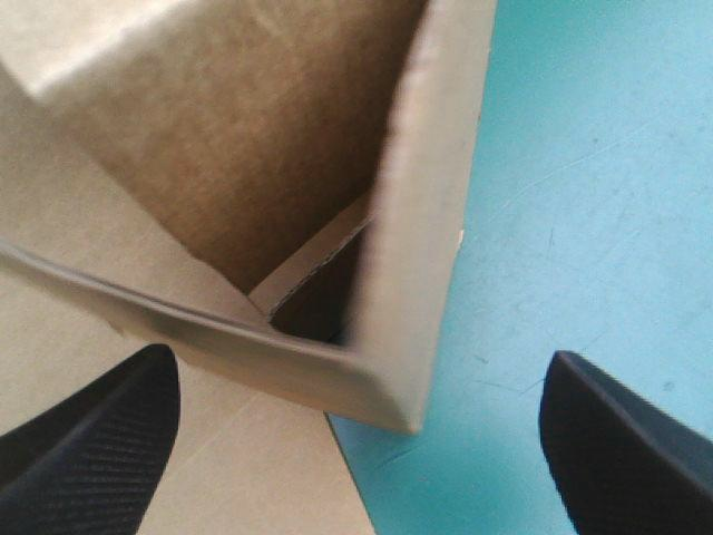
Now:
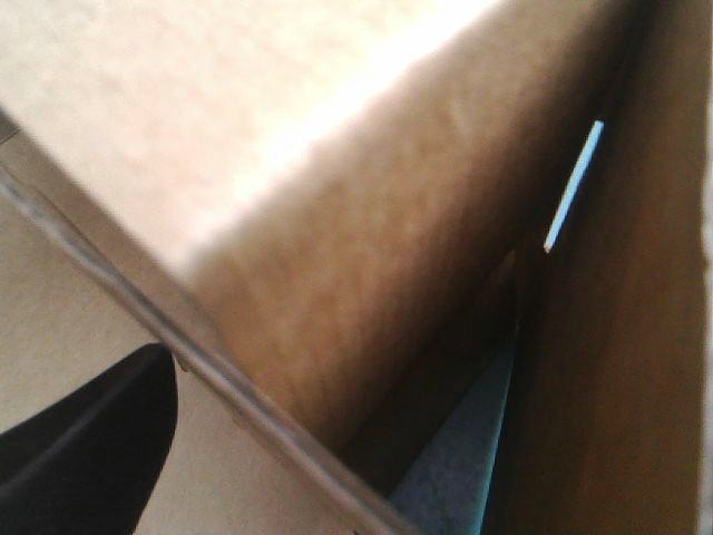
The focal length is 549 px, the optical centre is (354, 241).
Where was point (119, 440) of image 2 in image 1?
on the gripper
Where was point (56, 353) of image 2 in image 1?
[80, 207]
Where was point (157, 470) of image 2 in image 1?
on the gripper
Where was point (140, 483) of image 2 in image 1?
on the gripper
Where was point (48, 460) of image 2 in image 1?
on the gripper
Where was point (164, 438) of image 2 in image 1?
on the gripper
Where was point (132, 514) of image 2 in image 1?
on the gripper
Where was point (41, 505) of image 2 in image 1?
on the gripper
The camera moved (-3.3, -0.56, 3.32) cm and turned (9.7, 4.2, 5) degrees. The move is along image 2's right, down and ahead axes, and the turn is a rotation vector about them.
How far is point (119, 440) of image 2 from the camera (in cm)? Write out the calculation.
In image 1: it moves with the camera, so can't triangulate
Depth: about 9.6 cm
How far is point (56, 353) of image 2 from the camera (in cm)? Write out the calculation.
In image 1: (80, 207)
Lens distortion: small
Corrected for the turn = (80, 207) rotated by (-9.7, -4.2, -5) degrees = (27, 328)
Disparity in x = 27 - 56 = -29 px
Pixels from centre = 27 - 354 = -327 px
Depth = (focal length * move right - pixels from centre * move ahead) / disparity = (549 * (-3.3) - (-327) * 3.32) / (-29) = (-1811.7 - (-1085.64)) / (-29) = -726.06 / (-29) = 25.0 cm
